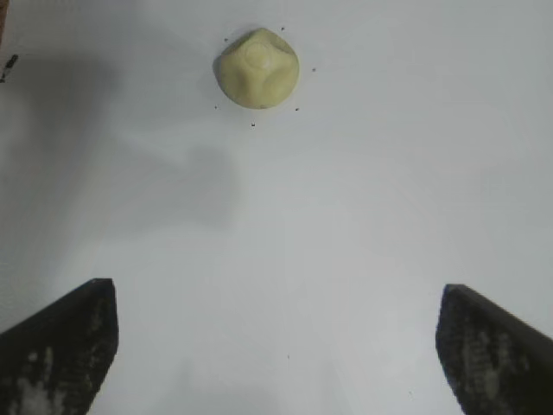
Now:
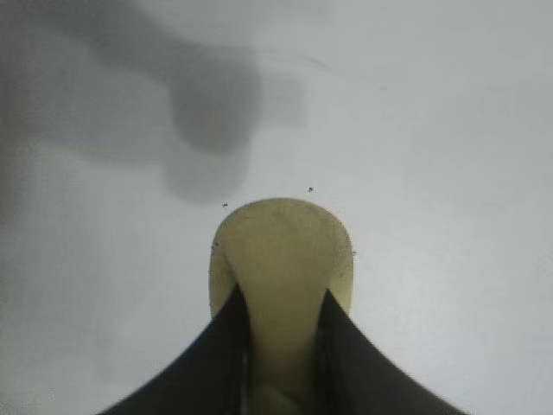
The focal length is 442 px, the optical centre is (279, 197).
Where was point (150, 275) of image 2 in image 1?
[165, 88]
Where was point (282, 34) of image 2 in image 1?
out of view
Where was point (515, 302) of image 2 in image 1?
[429, 106]
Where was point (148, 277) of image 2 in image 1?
[163, 90]
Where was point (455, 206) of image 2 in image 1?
[379, 38]
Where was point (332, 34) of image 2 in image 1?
out of view
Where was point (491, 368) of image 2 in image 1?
[417, 157]
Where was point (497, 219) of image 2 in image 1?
[409, 46]
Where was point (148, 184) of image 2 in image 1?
[165, 25]
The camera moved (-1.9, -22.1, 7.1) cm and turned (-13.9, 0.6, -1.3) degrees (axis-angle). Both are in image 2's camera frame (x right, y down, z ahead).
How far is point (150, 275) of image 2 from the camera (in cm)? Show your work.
Same point in image 1: (165, 88)
Lens distortion: small
Corrected for the turn = (165, 88) rotated by (13.9, -0.6, 1.3) degrees = (153, -39)
Disparity in y = -39 - 275 = -314 px
Pixels from centre = -39 - 197 = -236 px
Depth = (focal length * move down - pixels from centre * move ahead) / disparity = (442 * (-22.1) - (-236) * 7.1) / (-314) = (-9768.2 - (-1675.6)) / (-314) = -8092.6 / (-314) = 25.8 cm
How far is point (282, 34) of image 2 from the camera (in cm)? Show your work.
Same point in image 1: out of view, so can't triangulate
Depth by eye: about 24.4 cm
